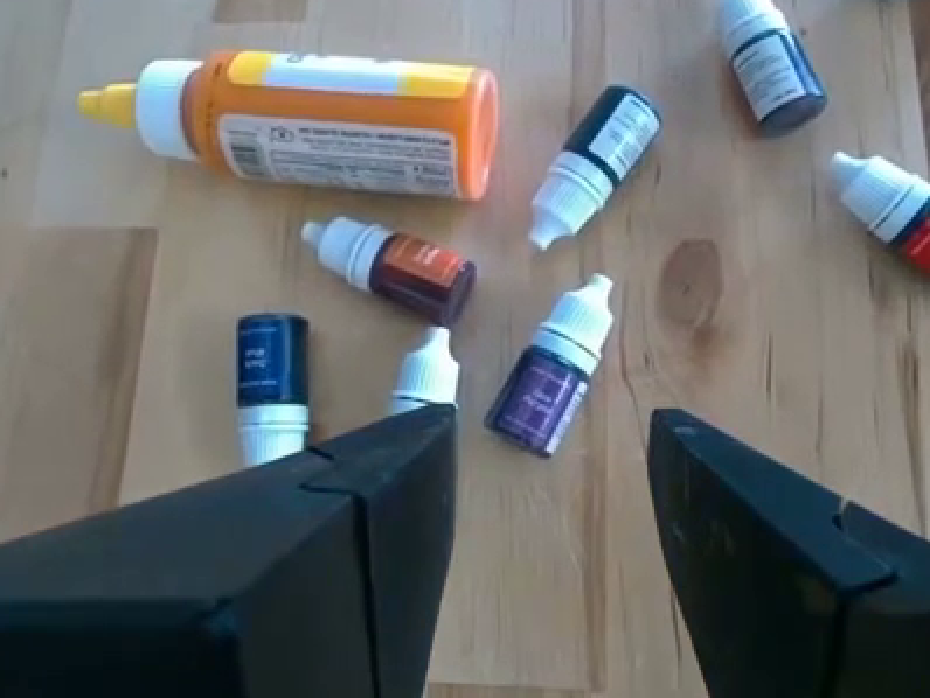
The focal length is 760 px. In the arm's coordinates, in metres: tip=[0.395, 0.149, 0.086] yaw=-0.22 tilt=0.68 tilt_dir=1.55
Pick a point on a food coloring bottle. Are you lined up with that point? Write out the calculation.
Food coloring bottle: at (547, 386)
Spot straight below the gripper: (587, 487)
Offset right in the picture ≈ -0.008 m
Offset up in the picture ≈ 0.023 m
Picture right, in the arm's axes = (cos(yaw), sin(yaw)) = (cos(-0.22), sin(-0.22)) = (0.976, -0.218)
Picture up, in the arm's axes = (-sin(yaw), cos(yaw)) = (0.218, 0.976)
Move = offset right × picture right + offset up × picture up = -0.008 × (0.976, -0.218) + 0.023 × (0.218, 0.976) = (-0.003, 0.024) m
Target = tip + move = (0.395, 0.149) + (-0.003, 0.024) = (0.392, 0.173) m
Length of the move = √((-0.003)² + 0.024²) = 0.024 m
Lined up (within 0.02 m)? 0.024 ≥ 0.02, so no
